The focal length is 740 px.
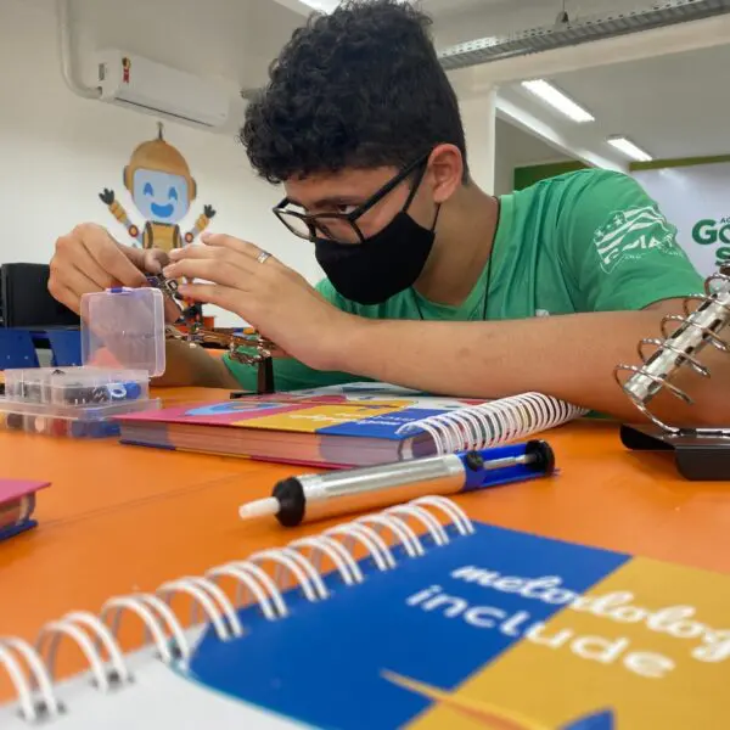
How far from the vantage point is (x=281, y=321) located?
0.85 meters

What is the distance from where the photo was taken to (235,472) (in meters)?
0.58

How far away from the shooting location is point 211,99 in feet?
12.1

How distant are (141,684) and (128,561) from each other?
0.18 metres

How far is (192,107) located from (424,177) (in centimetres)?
293

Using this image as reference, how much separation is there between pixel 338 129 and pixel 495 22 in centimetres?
331

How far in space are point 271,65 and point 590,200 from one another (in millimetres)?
499

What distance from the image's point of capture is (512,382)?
76cm

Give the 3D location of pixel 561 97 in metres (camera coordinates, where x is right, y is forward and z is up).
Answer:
(1.34, 5.05, 1.82)

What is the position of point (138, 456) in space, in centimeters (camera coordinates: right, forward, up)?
(-20, 64, -8)

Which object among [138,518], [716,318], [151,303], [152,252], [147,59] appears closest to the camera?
[138,518]

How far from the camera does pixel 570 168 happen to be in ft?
21.9

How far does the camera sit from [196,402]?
91 centimetres

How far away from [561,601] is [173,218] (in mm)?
3662

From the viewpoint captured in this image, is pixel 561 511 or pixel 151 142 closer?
pixel 561 511

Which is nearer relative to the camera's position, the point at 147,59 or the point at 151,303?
the point at 151,303

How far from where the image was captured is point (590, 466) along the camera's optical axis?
60 centimetres

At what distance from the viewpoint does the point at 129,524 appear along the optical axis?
0.44m

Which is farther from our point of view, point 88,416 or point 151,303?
point 151,303

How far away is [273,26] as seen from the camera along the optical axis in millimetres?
4039

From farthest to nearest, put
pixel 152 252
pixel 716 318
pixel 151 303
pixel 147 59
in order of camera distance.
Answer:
pixel 147 59
pixel 152 252
pixel 151 303
pixel 716 318

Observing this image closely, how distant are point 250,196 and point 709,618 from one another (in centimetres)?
414

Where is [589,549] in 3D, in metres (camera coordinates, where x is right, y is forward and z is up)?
(0.11, 0.37, -0.09)
